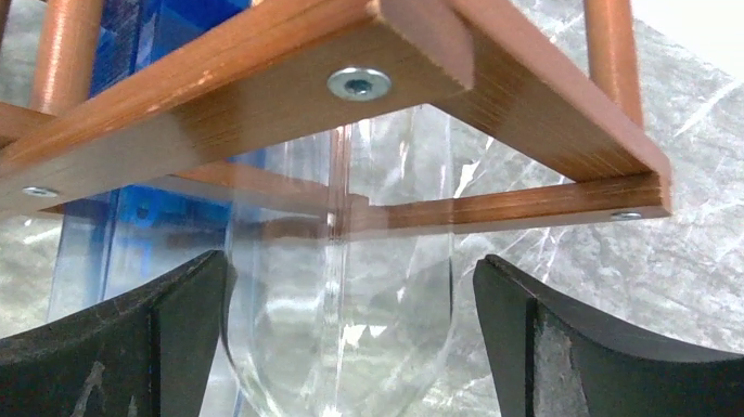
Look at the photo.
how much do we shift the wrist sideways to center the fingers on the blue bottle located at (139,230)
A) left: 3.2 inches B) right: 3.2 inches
A
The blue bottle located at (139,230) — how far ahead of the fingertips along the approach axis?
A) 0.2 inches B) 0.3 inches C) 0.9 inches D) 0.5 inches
C
